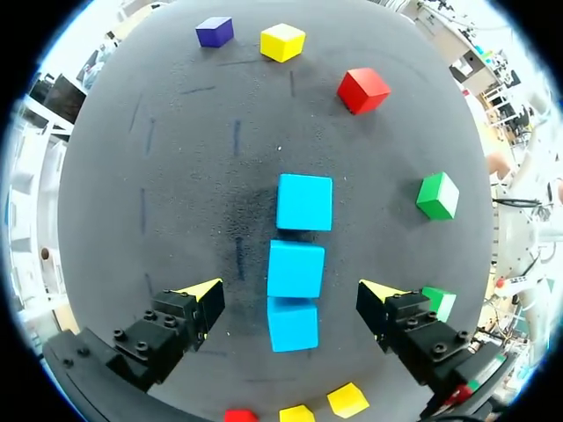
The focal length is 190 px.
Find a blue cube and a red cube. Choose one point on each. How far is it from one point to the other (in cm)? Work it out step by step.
Blue cube: at (303, 195), depth ~ 10.0 cm
Red cube: at (362, 90), depth ~ 11.0 cm
Offset in the image plane ~ 9.8 cm
Depth offset = 11.0 - 10.0 = 1.0 cm
Distance = sqrt(offset in the image plane**2 + depth offset**2) = sqrt(9.8**2 + 1.0**2) = 9.9 cm
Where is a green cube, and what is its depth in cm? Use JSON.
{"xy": [438, 193], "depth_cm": 11.4}
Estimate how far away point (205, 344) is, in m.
0.12
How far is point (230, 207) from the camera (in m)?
0.12
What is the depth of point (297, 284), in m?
0.10
